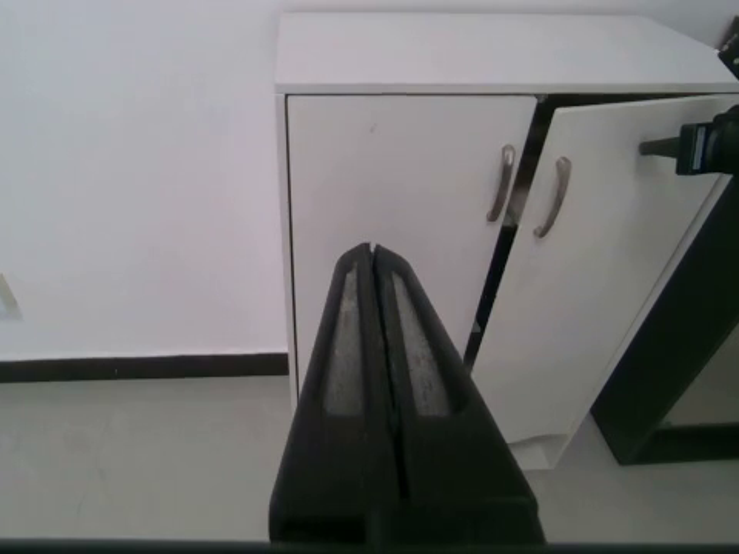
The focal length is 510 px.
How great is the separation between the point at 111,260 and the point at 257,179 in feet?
1.017

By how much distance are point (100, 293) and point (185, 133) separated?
0.373m

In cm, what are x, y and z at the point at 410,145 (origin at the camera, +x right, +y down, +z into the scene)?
(3.9, -12.7, 49.3)

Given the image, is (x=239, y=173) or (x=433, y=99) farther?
(x=239, y=173)

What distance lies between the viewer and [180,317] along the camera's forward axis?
96.5cm

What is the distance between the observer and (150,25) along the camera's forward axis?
63.8 cm

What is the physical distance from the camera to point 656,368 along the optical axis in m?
0.903

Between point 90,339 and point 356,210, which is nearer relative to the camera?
point 356,210

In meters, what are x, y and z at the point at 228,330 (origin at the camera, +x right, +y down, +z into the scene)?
(-0.285, 0.107, 1.002)

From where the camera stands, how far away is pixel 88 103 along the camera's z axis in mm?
686

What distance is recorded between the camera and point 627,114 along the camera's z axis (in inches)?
20.35

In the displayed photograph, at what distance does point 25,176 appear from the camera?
0.739m

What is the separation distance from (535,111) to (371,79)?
17.0cm

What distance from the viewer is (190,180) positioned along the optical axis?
78.2cm

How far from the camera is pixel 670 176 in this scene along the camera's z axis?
0.575 meters

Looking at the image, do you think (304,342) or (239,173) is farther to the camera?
(239,173)

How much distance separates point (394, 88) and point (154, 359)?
2.659 ft
